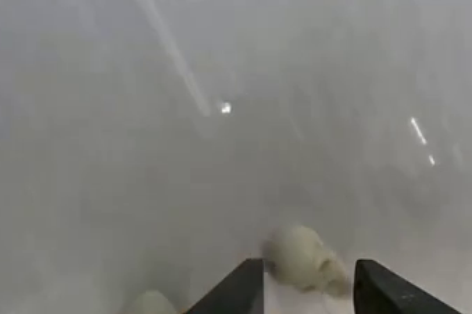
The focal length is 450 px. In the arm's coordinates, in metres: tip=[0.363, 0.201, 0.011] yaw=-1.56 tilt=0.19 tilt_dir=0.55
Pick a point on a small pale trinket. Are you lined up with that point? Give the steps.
Small pale trinket: at (300, 256)
Going straight down, the gripper lands at: (319, 267)
Error right in the image: about -0.005 m
Error up in the image: about 0.004 m
Image right, in the arm's axes = (cos(yaw), sin(yaw)) = (cos(-1.56), sin(-1.56)) = (0.011, -1.000)
Image up, in the arm's axes = (-sin(yaw), cos(yaw)) = (1.000, 0.011)
Move = error right * image right + error up * image up = -0.005 * (0.011, -1.000) + 0.004 * (1.000, 0.011) = (0.004, 0.005) m
Target = tip + move = (0.363, 0.201) + (0.004, 0.005) = (0.367, 0.206) m
Distance to move = sqrt(0.004^2 + 0.005^2) = 0.006 m
Lined up (within 0.02 m)? 0.006 < 0.02, so yes
